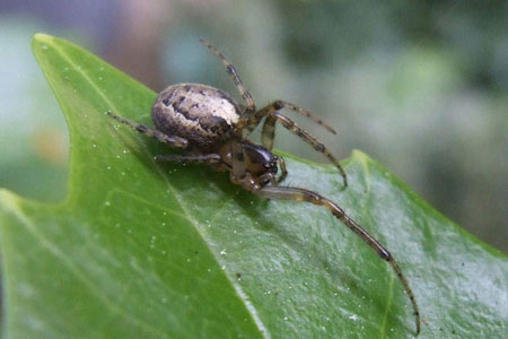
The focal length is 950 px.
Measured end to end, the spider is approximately 0.017 m.
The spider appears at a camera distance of 0.049 m.
